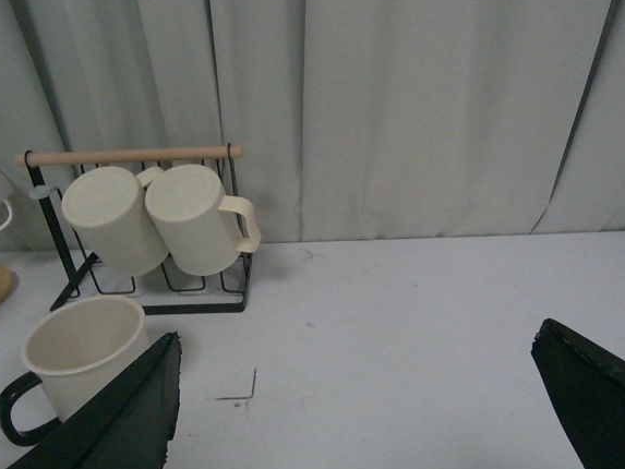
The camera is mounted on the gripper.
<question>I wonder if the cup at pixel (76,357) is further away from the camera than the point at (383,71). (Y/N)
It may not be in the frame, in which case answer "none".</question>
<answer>N.</answer>
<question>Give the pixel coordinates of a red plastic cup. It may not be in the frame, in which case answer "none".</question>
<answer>none</answer>
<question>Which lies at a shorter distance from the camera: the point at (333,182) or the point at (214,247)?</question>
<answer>point at (214,247)</answer>
